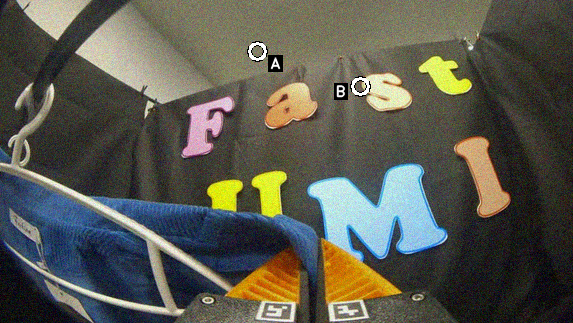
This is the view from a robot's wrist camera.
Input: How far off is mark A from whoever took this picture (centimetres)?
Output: 235.7 cm.
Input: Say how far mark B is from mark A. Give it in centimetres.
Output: 197.8 cm.
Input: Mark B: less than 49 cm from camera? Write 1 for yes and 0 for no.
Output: 0
